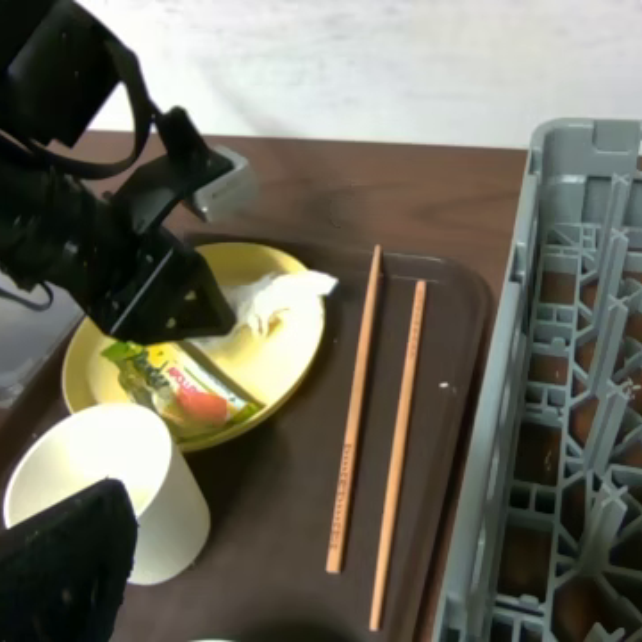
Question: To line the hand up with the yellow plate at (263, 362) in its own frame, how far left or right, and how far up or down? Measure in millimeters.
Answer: Go 102 millimeters left and 126 millimeters down.

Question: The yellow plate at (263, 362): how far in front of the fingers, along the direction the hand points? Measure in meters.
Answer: Something like 0.283 meters.

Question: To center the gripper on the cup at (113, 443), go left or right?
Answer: Left, no doubt.

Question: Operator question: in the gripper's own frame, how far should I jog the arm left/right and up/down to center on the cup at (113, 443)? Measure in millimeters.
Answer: Move the gripper 150 millimeters left and 108 millimeters down.

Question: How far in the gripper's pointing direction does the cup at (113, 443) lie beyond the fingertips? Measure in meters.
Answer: Approximately 0.167 meters.

